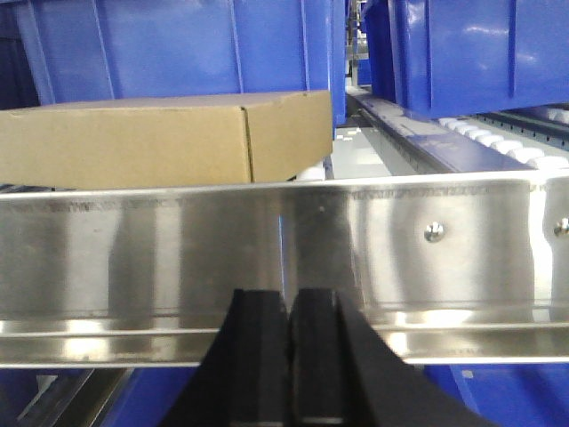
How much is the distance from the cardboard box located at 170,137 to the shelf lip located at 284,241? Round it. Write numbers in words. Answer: Ten centimetres
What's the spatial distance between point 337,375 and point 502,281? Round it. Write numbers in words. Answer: Sixteen centimetres
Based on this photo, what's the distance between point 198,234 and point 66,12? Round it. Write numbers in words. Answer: Thirty-four centimetres
